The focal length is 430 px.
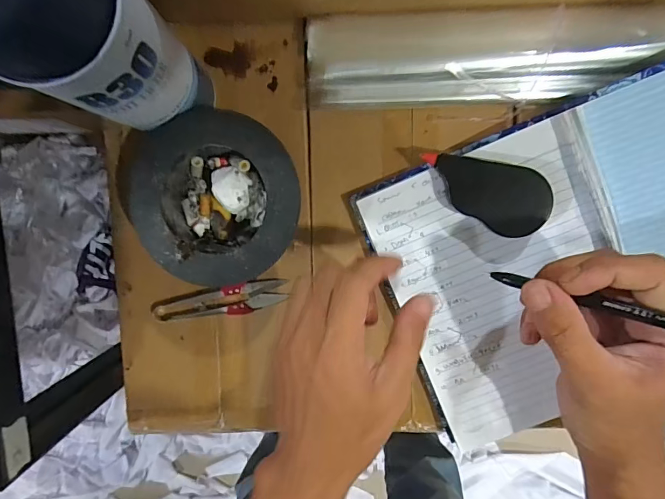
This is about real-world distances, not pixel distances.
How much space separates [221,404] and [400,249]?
19.0cm

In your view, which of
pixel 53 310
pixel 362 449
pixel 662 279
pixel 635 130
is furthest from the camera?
pixel 53 310

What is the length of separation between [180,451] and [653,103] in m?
1.207

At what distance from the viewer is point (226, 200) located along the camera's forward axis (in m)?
0.285

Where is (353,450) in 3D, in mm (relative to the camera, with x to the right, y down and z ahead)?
(12, 117, 250)

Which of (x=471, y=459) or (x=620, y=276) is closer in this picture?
(x=620, y=276)

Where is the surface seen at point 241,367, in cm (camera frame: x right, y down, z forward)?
(-7.2, 9.3, 34.0)

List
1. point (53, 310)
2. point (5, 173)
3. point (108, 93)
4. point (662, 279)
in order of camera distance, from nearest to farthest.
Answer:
point (108, 93) < point (662, 279) < point (5, 173) < point (53, 310)

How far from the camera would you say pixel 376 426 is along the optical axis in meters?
0.252

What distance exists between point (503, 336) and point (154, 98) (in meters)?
0.274

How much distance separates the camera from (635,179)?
288 millimetres

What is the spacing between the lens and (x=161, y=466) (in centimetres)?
112.5

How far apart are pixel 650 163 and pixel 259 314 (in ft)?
0.956

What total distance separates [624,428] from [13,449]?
0.398m

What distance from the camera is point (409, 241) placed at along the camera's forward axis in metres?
0.307

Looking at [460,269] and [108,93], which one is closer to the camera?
[108,93]

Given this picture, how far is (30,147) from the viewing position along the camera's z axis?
3.310 feet

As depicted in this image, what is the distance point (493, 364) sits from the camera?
0.315 metres

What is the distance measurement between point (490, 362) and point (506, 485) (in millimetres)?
994

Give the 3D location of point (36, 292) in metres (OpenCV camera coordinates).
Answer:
(-0.714, 0.105, 1.042)

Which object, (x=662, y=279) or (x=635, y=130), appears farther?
(x=635, y=130)

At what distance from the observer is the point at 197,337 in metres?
0.341

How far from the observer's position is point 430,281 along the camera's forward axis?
310mm
